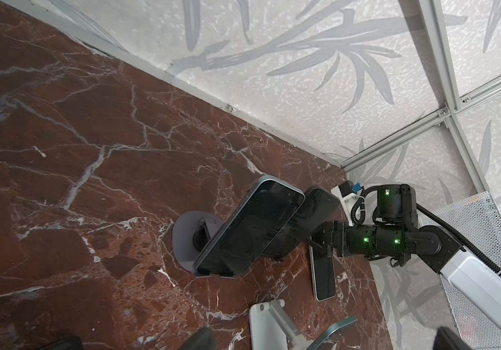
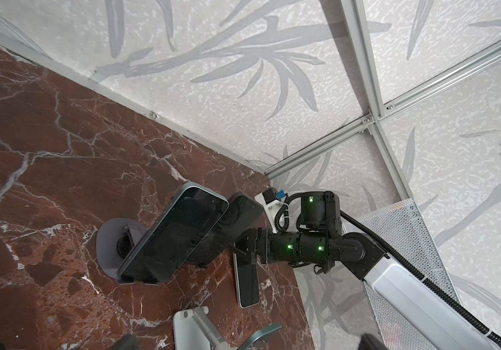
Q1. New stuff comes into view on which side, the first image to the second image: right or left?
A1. Right

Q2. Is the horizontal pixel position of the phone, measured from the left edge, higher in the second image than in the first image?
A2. No

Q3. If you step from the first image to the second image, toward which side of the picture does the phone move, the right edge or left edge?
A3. Left edge

